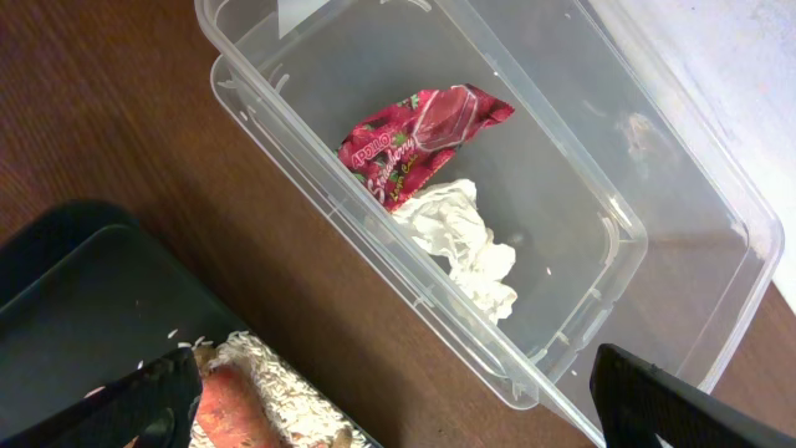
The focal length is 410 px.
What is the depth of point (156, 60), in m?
0.25
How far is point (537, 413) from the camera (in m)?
0.31
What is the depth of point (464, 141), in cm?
28.3
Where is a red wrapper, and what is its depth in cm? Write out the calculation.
Position in the image: (404, 141)
Opposite edges: (400, 102), (447, 159)
Apparent size = √((447 - 400)² + (159 - 102)²) = 74 px
True size ≈ 5.0 cm
Distance from the camera = focal length × true size / apparent size = 410 × 5.0 / 74 = 27.7 cm
